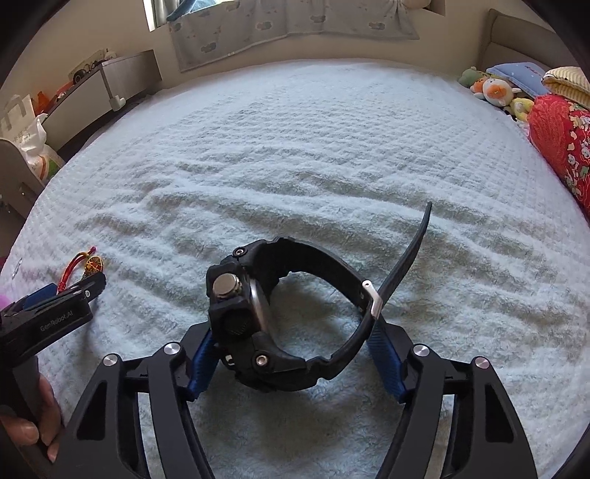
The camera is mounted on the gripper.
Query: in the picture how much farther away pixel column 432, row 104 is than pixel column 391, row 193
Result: roughly 0.164m
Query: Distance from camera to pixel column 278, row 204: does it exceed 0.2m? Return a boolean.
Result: false
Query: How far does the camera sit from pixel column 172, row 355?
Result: roughly 0.068m
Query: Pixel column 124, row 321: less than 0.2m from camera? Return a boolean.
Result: true
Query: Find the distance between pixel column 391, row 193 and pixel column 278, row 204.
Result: roughly 0.087m
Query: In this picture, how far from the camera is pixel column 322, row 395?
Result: roughly 0.087m
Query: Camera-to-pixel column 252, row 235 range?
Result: roughly 0.144m
